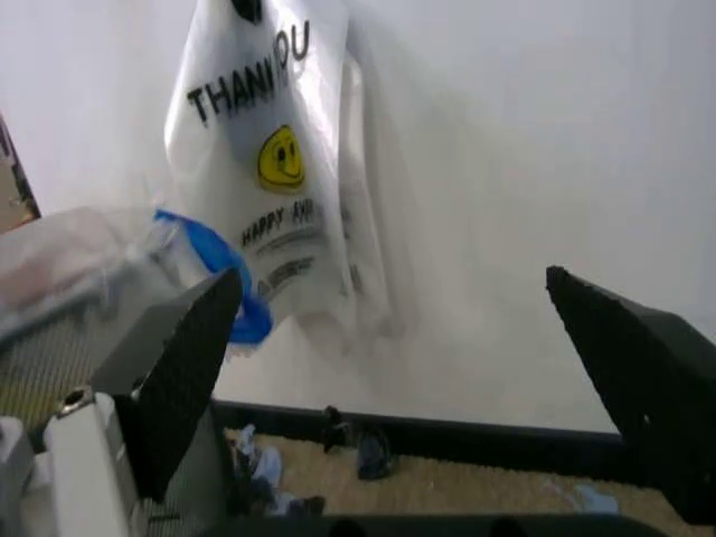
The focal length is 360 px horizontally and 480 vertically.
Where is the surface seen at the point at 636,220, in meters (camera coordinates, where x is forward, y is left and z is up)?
(0.355, -0.276, 0.040)

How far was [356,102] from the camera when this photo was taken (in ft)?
1.230

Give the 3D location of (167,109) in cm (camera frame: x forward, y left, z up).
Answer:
(58.3, 30.8, 20.2)

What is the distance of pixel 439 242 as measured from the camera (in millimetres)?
450

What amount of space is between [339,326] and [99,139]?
548mm

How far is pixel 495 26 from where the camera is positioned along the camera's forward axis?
1.178 ft

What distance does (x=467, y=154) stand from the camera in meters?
0.406

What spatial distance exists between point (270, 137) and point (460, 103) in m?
0.255

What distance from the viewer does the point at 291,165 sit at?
1.629ft

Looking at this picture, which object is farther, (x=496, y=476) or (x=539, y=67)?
(x=496, y=476)

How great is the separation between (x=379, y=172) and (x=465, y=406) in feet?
0.875

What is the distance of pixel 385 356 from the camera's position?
537 millimetres

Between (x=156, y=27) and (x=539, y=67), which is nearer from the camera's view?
(x=539, y=67)

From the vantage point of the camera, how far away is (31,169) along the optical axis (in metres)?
0.828

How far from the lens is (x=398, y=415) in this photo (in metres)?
0.558

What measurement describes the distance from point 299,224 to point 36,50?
629mm

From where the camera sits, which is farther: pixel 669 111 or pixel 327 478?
pixel 327 478
